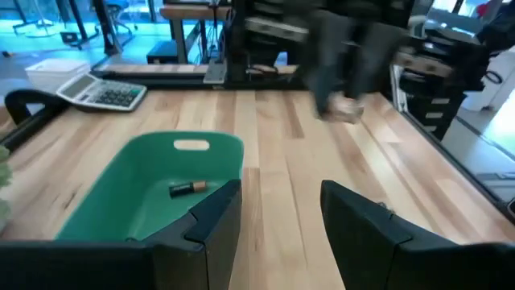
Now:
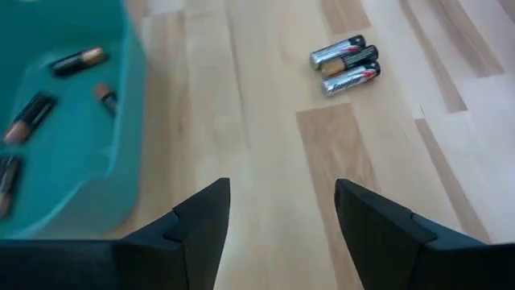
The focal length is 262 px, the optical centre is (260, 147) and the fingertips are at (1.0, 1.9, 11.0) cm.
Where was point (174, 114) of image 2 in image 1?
[251, 236]
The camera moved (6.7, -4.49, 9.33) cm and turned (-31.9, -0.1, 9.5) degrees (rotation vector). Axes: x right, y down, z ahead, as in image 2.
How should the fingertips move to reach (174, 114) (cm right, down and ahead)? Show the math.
In image 1: (251, 236)
Lens distortion: small
With the camera's turn undone = (251, 236) rotated by (31.9, 0.1, -9.5) degrees = (254, 87)
Shift in x = 254 - 174 = 80 px
Pixels from centre = 254 - 260 = -6 px
Depth = (focal length * move right - pixels from centre * move ahead) / shift = (262 * 6.7 - (-6) * 9.33) / 80 = (1755.4 - (-55.98)) / 80 = 1811.38 / 80 = 22.6 cm
Right of the camera = (x - centre x) * depth / focal length = (174 - 260) * 22.6 / 262 = -7.4 cm
Down from the camera = (y - centre y) * depth / focal length = (114 - 147) * 22.6 / 262 = -2.8 cm
Offset = (right, down, depth) - fingertips = (-7.4, -2.8, 22.6) - (1.0, 1.9, 11.0) = (-8.4, -4.7, 11.6) cm
Is that point where the fingertips would close? no
